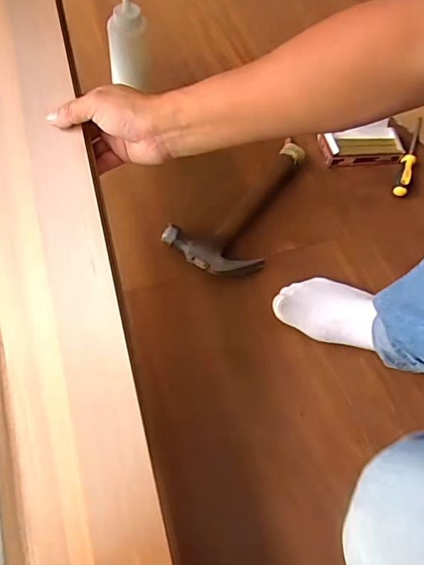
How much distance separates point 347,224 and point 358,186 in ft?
0.288

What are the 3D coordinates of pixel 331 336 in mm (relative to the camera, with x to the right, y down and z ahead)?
(158, 71, 621)

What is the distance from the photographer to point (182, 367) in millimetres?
604

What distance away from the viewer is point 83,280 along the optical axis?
45.7 cm

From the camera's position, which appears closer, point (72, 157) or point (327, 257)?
point (72, 157)

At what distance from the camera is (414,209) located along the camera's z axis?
0.768 meters

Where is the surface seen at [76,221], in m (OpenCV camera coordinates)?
(-0.141, -0.064, 0.458)

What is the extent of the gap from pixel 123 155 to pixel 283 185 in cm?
34.4

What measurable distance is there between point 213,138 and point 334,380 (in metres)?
0.365

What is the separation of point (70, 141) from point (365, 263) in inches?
18.27

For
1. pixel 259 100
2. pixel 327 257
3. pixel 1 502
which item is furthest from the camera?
pixel 327 257

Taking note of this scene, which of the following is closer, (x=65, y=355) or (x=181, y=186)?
(x=65, y=355)

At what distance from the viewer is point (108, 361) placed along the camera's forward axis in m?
0.446

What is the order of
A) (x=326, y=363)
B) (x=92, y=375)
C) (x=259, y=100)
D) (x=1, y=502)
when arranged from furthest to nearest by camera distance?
1. (x=326, y=363)
2. (x=1, y=502)
3. (x=92, y=375)
4. (x=259, y=100)

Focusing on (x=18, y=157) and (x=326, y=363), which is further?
(x=326, y=363)

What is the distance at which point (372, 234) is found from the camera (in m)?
0.733

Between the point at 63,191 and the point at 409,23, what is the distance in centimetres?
34.2

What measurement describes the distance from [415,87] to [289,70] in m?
0.102

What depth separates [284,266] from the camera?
2.316 feet

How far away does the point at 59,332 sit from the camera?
1.503ft

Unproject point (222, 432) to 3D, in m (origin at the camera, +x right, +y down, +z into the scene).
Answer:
(0.011, 0.189, 0.581)

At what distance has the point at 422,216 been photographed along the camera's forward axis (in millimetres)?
759

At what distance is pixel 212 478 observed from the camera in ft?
1.844
